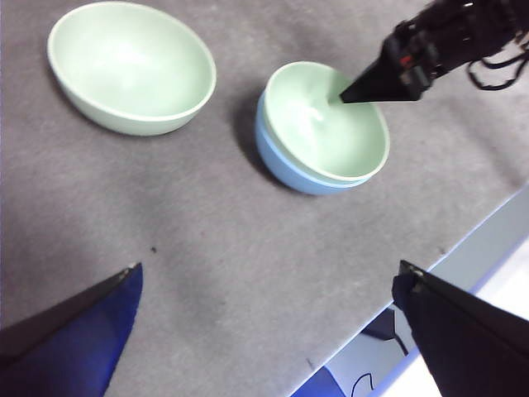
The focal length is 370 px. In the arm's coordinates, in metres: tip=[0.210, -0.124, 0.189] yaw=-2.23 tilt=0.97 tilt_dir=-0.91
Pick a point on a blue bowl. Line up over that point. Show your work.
Blue bowl: pixel (278, 163)
Going straight down, the gripper lands at: (185, 362)
Gap right in the picture ≈ 0.059 m
Gap up in the picture ≈ 0.171 m
Picture right, in the arm's axes = (cos(yaw), sin(yaw)) = (cos(-2.23), sin(-2.23)) = (-0.612, -0.790)
Picture up, in the arm's axes = (-sin(yaw), cos(yaw)) = (0.790, -0.612)
Move = gap right × picture right + gap up × picture up = 0.059 × (-0.612, -0.790) + 0.171 × (0.790, -0.612) = (0.099, -0.151) m
Goal = tip + move = (0.210, -0.124) + (0.099, -0.151) = (0.309, -0.275) m
Distance to move = √(0.099² + (-0.151)²) = 0.181 m
Lined up before the move (within 0.02 m)? 0.181 ≥ 0.02, so no
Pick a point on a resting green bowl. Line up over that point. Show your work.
Resting green bowl: pixel (336, 141)
Going straight down, the gripper lands at: (185, 362)
Gap right in the picture ≈ 0.139 m
Gap up in the picture ≈ 0.238 m
Picture right, in the arm's axes = (cos(yaw), sin(yaw)) = (cos(-2.23), sin(-2.23)) = (-0.612, -0.790)
Picture up, in the arm's axes = (-sin(yaw), cos(yaw)) = (0.790, -0.612)
Move = gap right × picture right + gap up × picture up = 0.139 × (-0.612, -0.790) + 0.238 × (0.790, -0.612) = (0.103, -0.255) m
Goal = tip + move = (0.210, -0.124) + (0.103, -0.255) = (0.313, -0.379) m
Distance to move = √(0.103² + (-0.255)²) = 0.275 m
Lined up before the move (within 0.02 m)? 0.275 ≥ 0.02, so no
